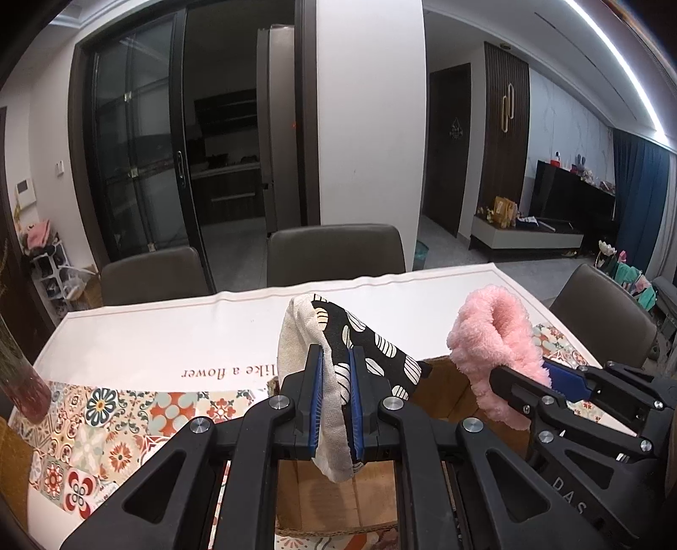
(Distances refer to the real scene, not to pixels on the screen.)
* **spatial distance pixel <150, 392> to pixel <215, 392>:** 13.9 centimeters.
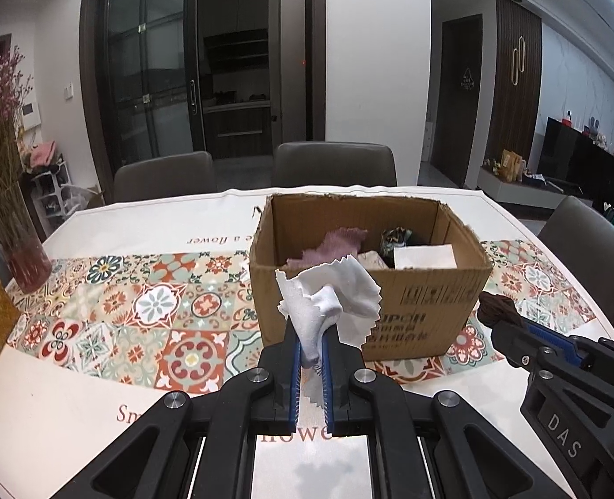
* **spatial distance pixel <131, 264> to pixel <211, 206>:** 27.4 centimeters.
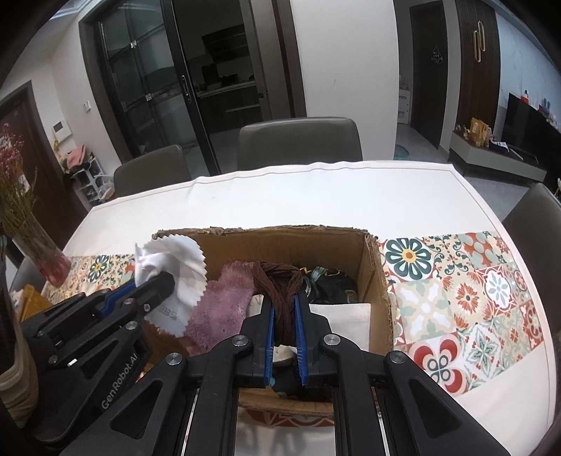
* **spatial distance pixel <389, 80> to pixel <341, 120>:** 84.3 centimeters.
